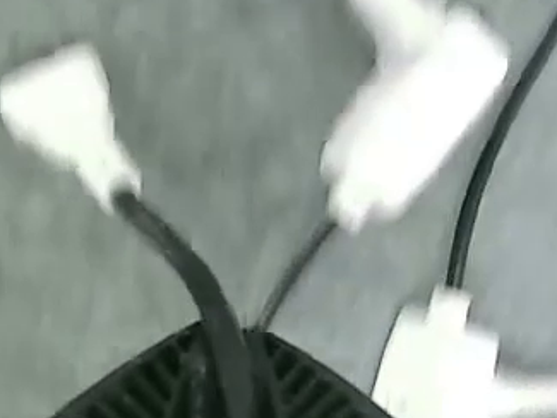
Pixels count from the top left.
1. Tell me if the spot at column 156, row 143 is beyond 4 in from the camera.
Yes.
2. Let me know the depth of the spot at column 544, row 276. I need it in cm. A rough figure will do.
25 cm.
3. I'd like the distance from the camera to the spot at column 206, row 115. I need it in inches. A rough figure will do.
8 in.
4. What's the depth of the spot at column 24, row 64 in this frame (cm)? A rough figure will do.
19 cm.
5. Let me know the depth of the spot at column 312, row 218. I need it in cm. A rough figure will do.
22 cm.
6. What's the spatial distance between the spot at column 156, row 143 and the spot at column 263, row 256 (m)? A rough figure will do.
0.04 m.
